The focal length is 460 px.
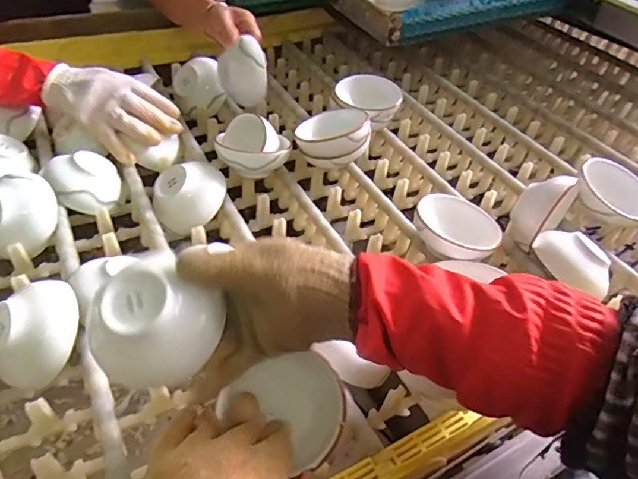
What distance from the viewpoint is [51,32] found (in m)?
0.90

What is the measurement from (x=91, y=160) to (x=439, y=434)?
552 mm

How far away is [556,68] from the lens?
1.07 meters

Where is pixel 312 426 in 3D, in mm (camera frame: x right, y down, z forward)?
(-6, 168, 415)

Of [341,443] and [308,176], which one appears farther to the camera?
[308,176]

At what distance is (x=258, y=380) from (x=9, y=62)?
0.59m

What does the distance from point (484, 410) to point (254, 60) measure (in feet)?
1.93

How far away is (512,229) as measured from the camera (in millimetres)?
600

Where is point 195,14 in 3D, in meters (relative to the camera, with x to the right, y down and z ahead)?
(-0.237, -0.431, 0.885)

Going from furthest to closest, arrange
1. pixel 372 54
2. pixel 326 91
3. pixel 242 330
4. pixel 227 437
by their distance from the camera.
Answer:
pixel 372 54, pixel 326 91, pixel 242 330, pixel 227 437

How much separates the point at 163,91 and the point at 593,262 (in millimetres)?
753

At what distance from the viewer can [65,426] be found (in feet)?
1.48

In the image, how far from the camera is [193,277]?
353 mm

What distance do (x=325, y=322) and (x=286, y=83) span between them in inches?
28.23

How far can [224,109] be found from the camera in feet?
2.74

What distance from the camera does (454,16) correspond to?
31.99 inches

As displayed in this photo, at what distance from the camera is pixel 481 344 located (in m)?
0.31

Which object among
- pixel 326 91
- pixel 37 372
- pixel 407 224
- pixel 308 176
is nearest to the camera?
pixel 37 372

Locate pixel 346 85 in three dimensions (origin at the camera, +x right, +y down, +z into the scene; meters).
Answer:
(0.044, -0.251, 0.751)

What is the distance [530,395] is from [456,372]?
0.05 metres

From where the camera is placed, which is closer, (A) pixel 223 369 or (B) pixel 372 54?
(A) pixel 223 369

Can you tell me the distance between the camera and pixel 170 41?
90.9 centimetres

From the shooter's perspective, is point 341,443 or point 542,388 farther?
point 341,443
